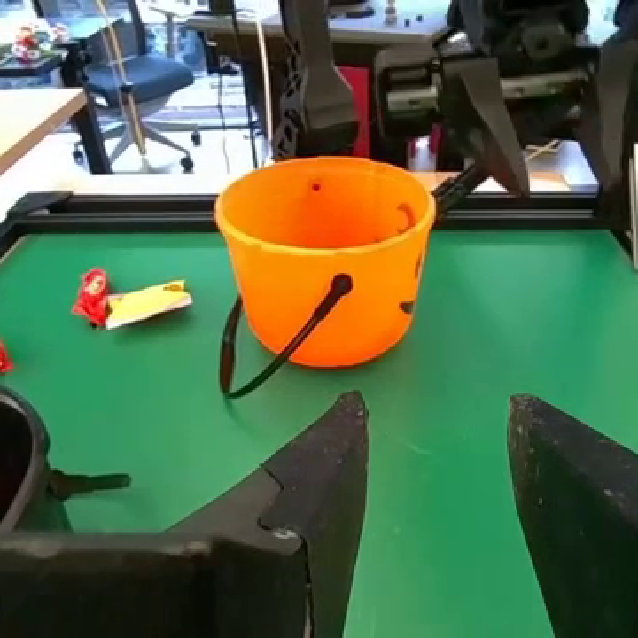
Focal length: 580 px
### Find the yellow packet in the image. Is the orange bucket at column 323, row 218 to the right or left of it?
Right

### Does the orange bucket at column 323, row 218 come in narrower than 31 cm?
Yep

